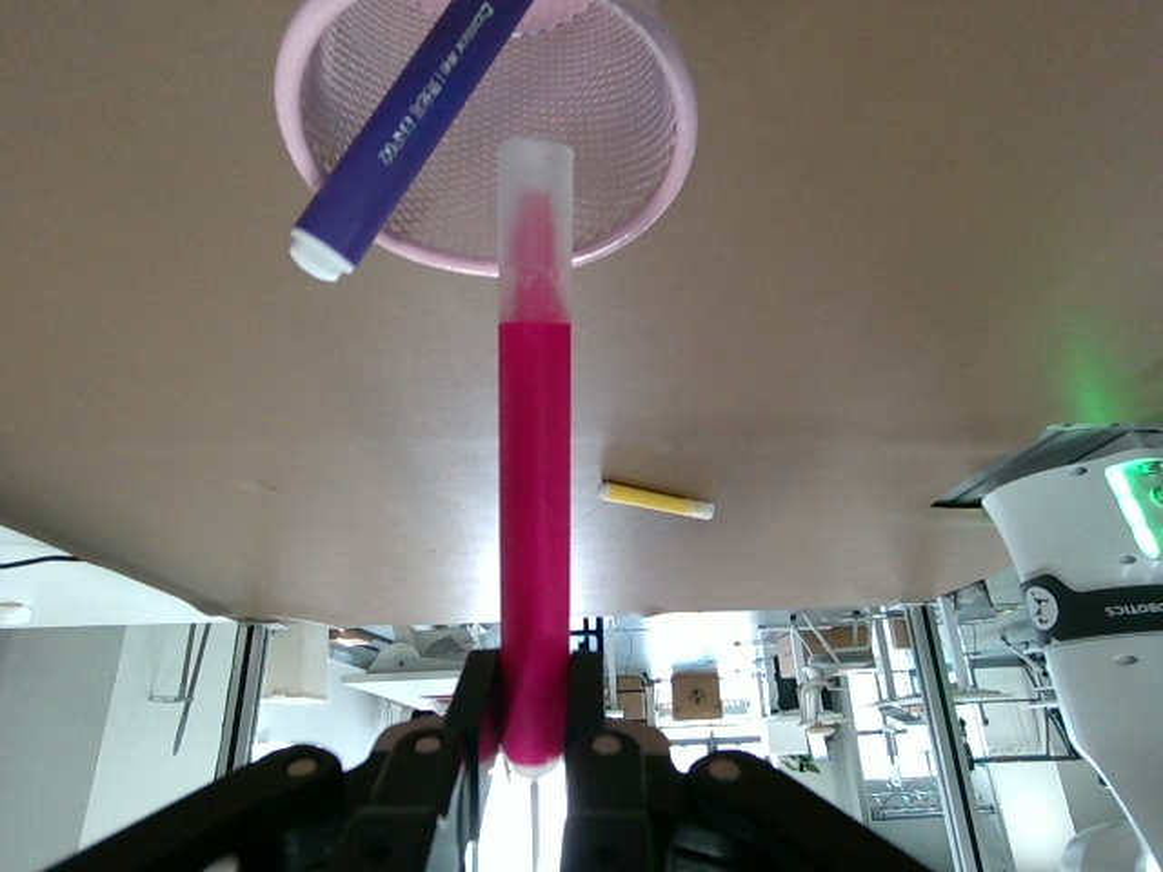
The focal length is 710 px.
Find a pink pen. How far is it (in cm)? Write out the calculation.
Pixel: (536, 456)
Endpoints: (536, 140), (536, 776)
Size in the image = 776 - 140 = 636 px
True size ≈ 12.5 cm
Depth = focal length * true size / size in the image = 710 * 12.5 / 636 = 14.0 cm
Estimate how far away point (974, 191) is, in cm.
30.6
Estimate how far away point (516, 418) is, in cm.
13.9
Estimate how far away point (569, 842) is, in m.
0.089
